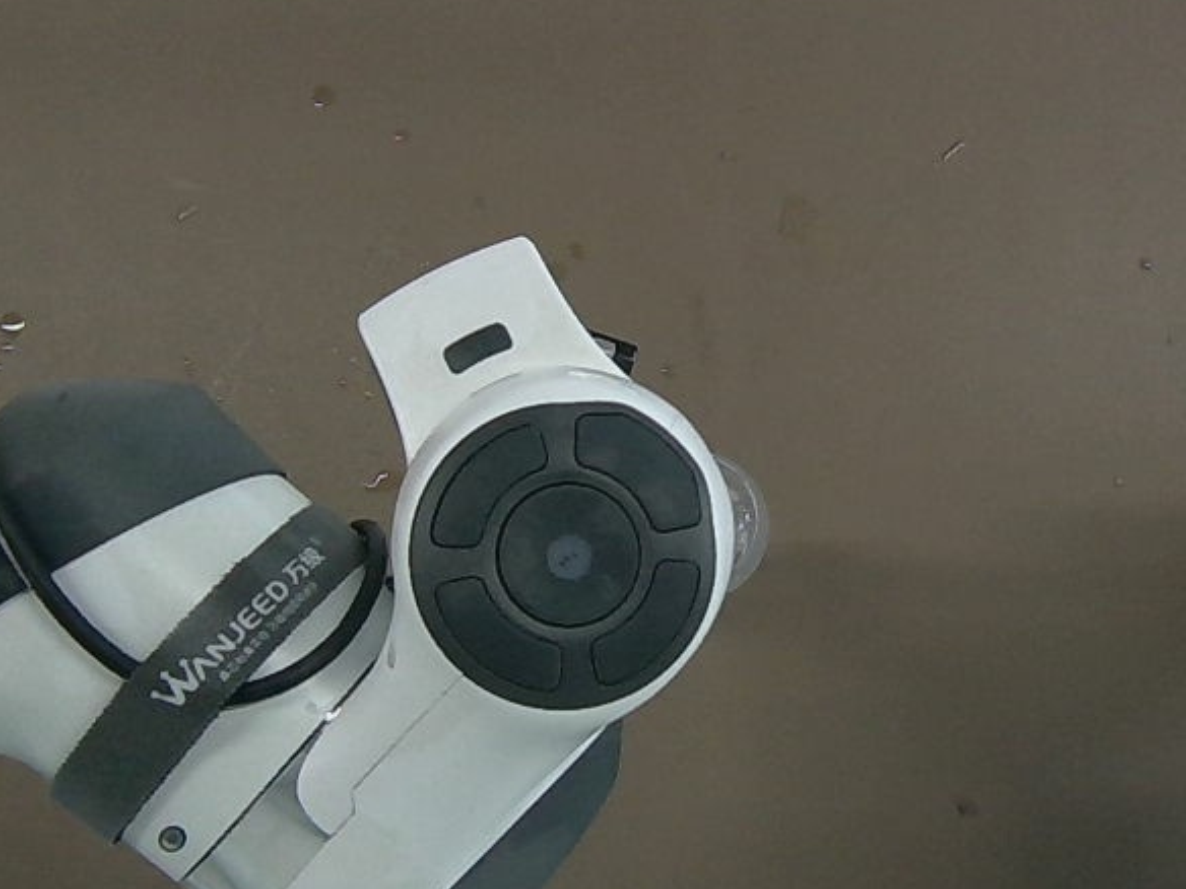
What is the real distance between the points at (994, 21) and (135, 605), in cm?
71.7
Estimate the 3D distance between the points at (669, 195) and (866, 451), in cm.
20.3
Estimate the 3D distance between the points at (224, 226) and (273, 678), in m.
0.614
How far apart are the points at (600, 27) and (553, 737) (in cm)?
66.7
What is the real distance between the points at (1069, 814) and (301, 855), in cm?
60.7
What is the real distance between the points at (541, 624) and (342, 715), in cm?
6.4
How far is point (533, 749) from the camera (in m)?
0.319
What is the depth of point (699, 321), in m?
0.871
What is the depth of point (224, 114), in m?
0.882
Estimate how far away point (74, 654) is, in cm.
32.3
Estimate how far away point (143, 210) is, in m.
0.875
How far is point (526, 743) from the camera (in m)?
0.315
